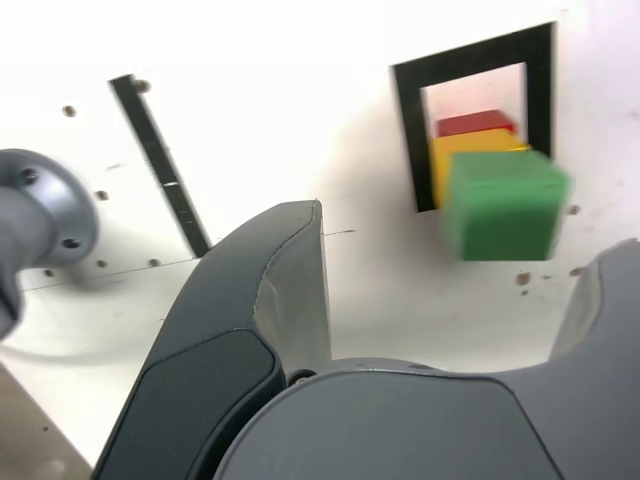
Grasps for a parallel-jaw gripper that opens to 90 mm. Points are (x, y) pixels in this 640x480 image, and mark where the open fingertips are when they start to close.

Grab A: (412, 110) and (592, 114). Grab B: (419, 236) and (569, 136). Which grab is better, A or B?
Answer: B

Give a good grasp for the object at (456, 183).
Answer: [[454, 256], [546, 128]]

